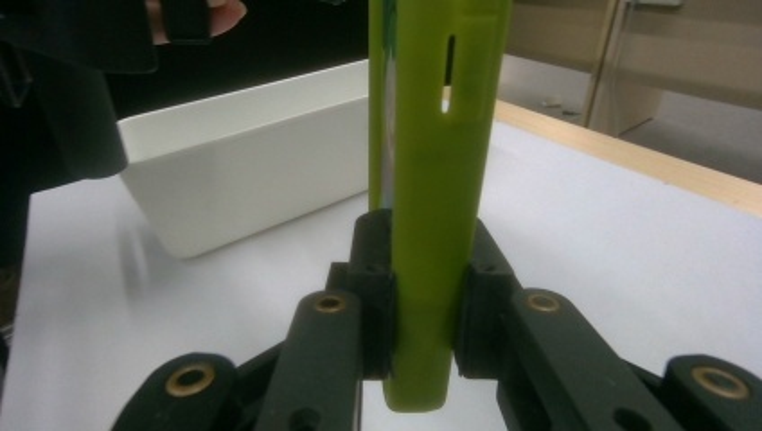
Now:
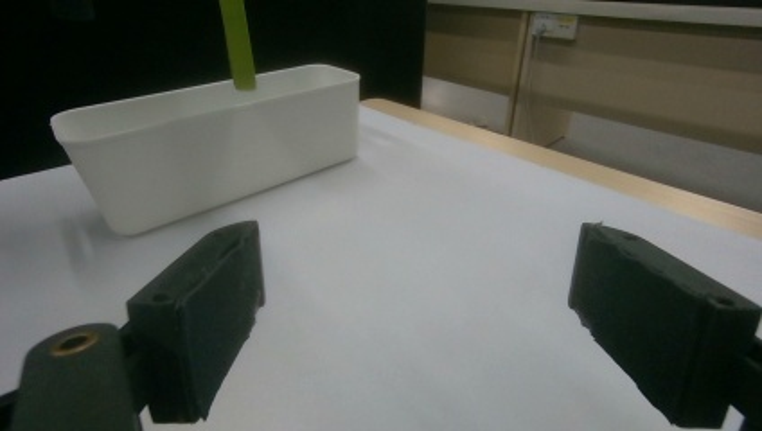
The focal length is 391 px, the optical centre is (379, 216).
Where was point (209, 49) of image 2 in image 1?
[271, 33]
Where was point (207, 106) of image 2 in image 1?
[268, 108]
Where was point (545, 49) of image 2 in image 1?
[640, 18]
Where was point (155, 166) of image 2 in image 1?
[211, 186]
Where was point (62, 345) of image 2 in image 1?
on the gripper
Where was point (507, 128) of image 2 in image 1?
[586, 109]
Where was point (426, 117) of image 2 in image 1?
[509, 110]
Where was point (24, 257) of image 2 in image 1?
[82, 279]
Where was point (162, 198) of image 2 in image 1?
[219, 220]
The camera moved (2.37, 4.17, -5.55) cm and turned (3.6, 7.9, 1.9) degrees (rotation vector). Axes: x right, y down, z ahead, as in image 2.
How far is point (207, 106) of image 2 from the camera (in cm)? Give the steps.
Same point in image 1: (268, 108)
Lens distortion: small
Without the rotation = (268, 108) rotated by (-3.6, -7.9, -1.9) degrees = (206, 134)
Disparity in y = 134 − 106 = 28 px
Pixels from centre = 134 − 216 = -82 px
Depth = (focal length × move down − pixels from centre × move ahead) ÷ disparity = (391 × 4.17 − (-82) × (-5.55)) ÷ 28 = (1630.47 − 455.1) ÷ 28 = 1175.37 ÷ 28 = 42.0 cm
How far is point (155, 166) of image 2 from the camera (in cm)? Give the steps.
Same point in image 1: (211, 186)
Lens distortion: small
Without the rotation = (211, 186) rotated by (-3.6, -7.9, -1.9) degrees = (143, 216)
Disparity in y = 216 − 166 = 50 px
Pixels from centre = 216 − 216 = 0 px
Depth = (focal length × move down − pixels from centre × move ahead) ÷ disparity = (391 × 4.17 − 0 × (-5.55)) ÷ 50 = (1630.47 − 0) ÷ 50 = 1630.47 ÷ 50 = 32.6 cm
